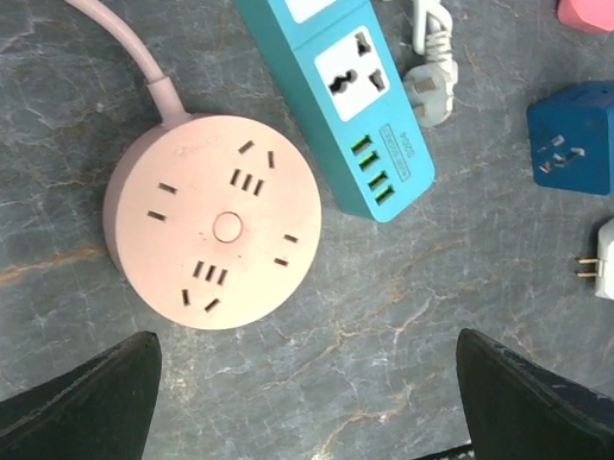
Going by the picture, should the round socket be shifted right or left to make it less off-centre? Answer: right
Pulled directly away from the camera, would the teal power strip lead the way ahead of the pink plug? Answer: no
From the camera's view, which side of the pink plug should I push, right or left, to slide it toward the teal power strip? Answer: right
Coming at the pink plug from the side opposite the teal power strip: is that the left or right in the camera image? Answer: right
Ranking the objects by how close they appear to the image's bottom edge, closest first, does the pink plug rank above the round socket? Answer: no
If the pink plug and the teal power strip swapped places, would the pink plug end up closer to the camera than it is now? Answer: yes
